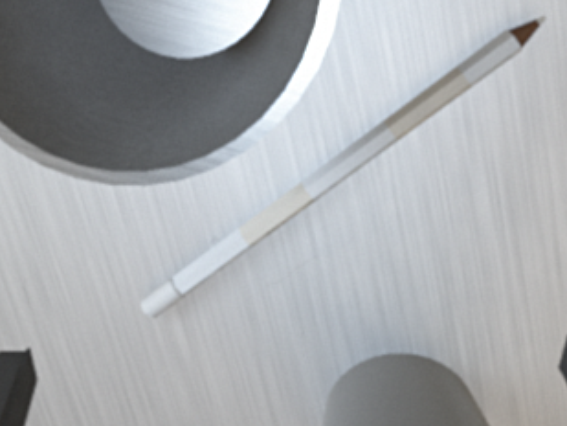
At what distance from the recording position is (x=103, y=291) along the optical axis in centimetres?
25.5

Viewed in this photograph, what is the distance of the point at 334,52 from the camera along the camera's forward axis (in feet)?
0.744

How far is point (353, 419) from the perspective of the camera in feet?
0.739

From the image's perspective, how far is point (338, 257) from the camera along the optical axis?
248 mm

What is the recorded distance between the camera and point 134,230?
247 millimetres

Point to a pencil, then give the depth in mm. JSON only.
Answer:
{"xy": [344, 166], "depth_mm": 230}

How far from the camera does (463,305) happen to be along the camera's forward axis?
25.1 centimetres

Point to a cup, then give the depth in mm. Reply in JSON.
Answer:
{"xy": [125, 22], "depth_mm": 222}

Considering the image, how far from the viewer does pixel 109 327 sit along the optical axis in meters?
0.259

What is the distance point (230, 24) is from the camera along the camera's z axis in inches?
8.71
